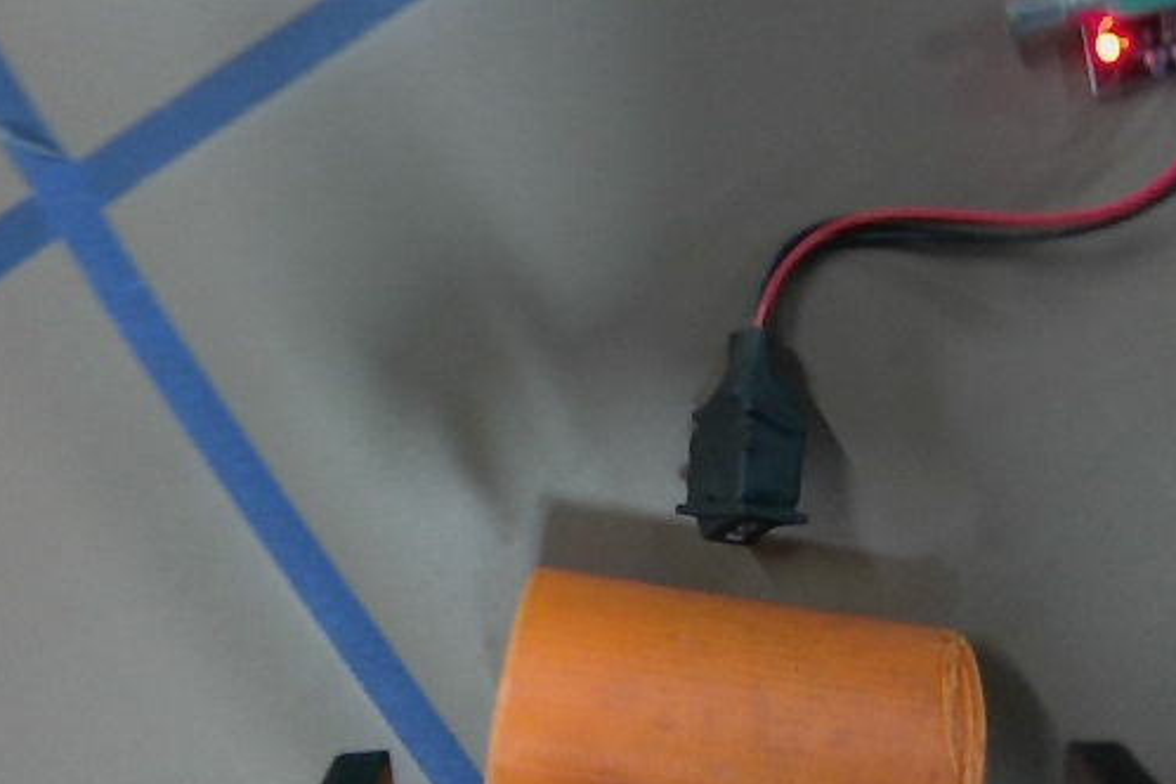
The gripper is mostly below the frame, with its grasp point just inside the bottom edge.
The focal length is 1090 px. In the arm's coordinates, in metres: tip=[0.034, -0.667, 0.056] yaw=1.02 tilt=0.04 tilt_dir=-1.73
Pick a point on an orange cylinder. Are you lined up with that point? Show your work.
Orange cylinder: at (735, 726)
Going straight down, the gripper lands at: (715, 703)
Gap right in the image ≈ 0.003 m
Gap up in the image ≈ -0.004 m
Image right, in the arm's axes = (cos(yaw), sin(yaw)) = (cos(1.02), sin(1.02)) = (0.523, 0.852)
Image up, in the arm's axes = (-sin(yaw), cos(yaw)) = (-0.852, 0.523)
Move = gap right × image right + gap up × image up = 0.003 × (0.523, 0.852) + (-0.004) × (-0.852, 0.523) = (0.005, 0.000) m
Goal = tip + move = (0.034, -0.667) + (0.005, 0.000) = (0.039, -0.667) m
Distance to move = √(0.005² + 0.000²) = 0.005 m
Lined up (within 0.02 m)? 0.005 < 0.02, so yes
